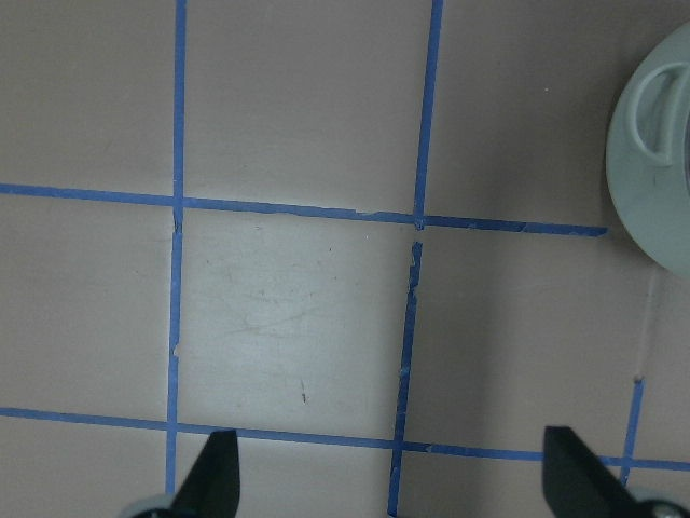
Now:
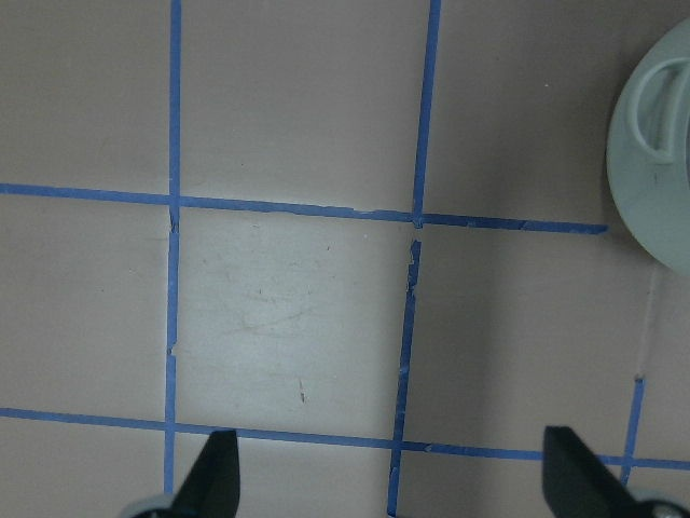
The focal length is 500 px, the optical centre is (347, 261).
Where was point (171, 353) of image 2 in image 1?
[174, 353]
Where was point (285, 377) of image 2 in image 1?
[286, 377]
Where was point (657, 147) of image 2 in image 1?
[655, 150]
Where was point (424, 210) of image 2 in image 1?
[425, 212]
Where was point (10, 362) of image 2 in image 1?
[12, 361]
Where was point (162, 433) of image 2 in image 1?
[163, 433]
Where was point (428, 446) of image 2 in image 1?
[429, 446]
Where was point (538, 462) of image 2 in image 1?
[538, 463]
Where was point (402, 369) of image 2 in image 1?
[403, 370]
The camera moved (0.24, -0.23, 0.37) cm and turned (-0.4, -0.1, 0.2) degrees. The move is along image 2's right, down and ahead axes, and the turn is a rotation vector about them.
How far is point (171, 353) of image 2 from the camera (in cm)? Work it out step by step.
Match in image 1: (174, 353)
Lens distortion: small
With the camera's turn undone = (174, 353) rotated by (0.4, 0.1, -0.2) degrees = (176, 350)
Shift in x = 176 - 171 = 5 px, too small to triangulate
Depth by eye ~ 51.3 cm
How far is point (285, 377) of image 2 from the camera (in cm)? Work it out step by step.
Match in image 1: (286, 377)
Lens distortion: small
With the camera's turn undone = (286, 377) rotated by (0.4, 0.1, -0.2) degrees = (287, 374)
Shift in y = 374 - 377 = -3 px, too small to triangulate
Depth by eye ~ 51.3 cm
